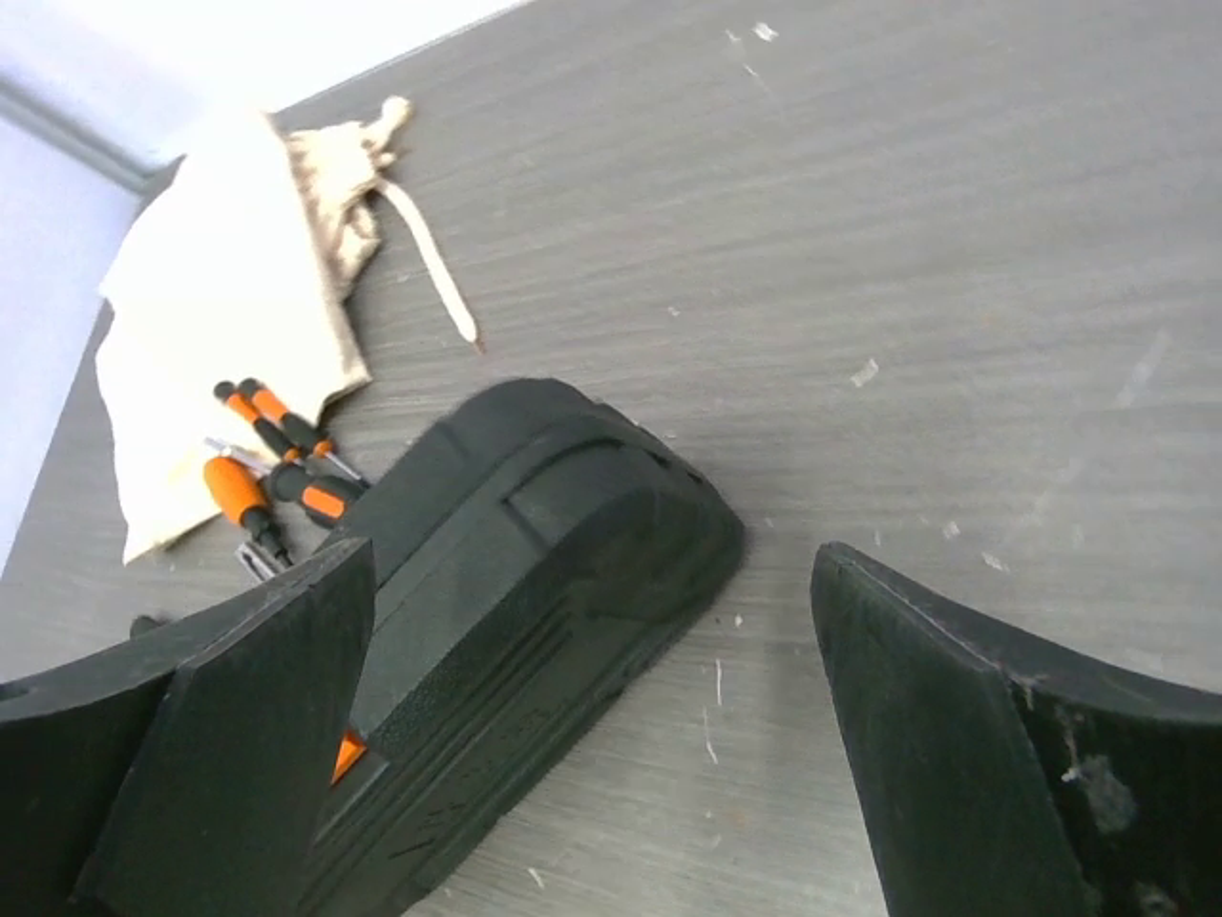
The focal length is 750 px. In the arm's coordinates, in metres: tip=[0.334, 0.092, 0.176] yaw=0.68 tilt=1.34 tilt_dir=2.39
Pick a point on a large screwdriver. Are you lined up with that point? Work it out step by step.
Large screwdriver: pixel (319, 447)
Going straight down, the gripper lands at: (821, 673)
Offset right in the picture ≈ -0.287 m
Offset up in the picture ≈ 0.159 m
Picture right, in the arm's axes = (cos(yaw), sin(yaw)) = (cos(0.68), sin(0.68)) = (0.778, 0.629)
Picture up, in the arm's axes = (-sin(yaw), cos(yaw)) = (-0.629, 0.778)
Move = offset right * picture right + offset up * picture up = -0.287 * (0.778, 0.629) + 0.159 * (-0.629, 0.778) = (-0.323, -0.057) m
New position = tip + move = (0.334, 0.092) + (-0.323, -0.057) = (0.011, 0.035) m
Length of the move = sqrt((-0.323)^2 + (-0.057)^2) = 0.328 m
Lined up (within 0.02 m)? 0.328 >= 0.02, so no
